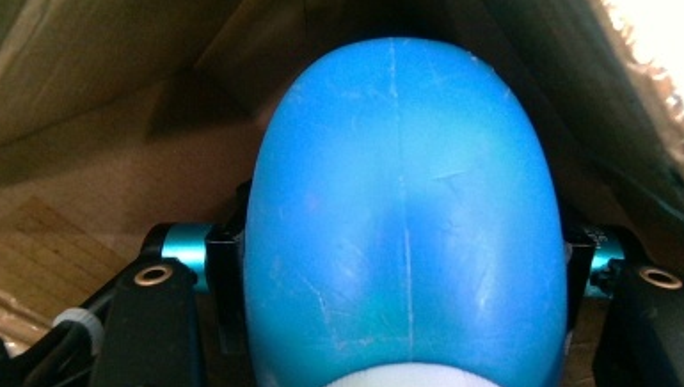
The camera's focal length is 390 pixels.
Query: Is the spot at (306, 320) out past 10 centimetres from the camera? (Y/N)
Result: N
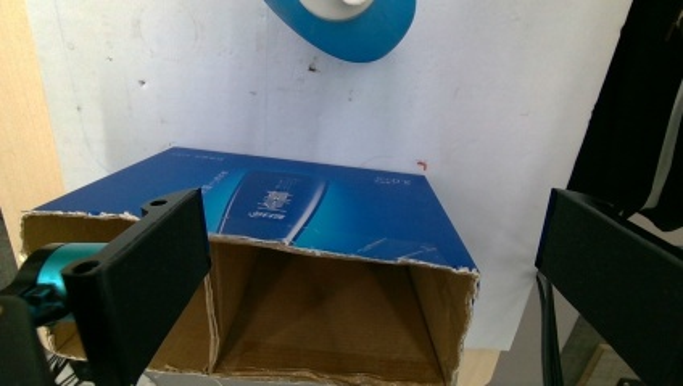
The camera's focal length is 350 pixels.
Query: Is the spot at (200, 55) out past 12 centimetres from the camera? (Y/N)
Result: Y
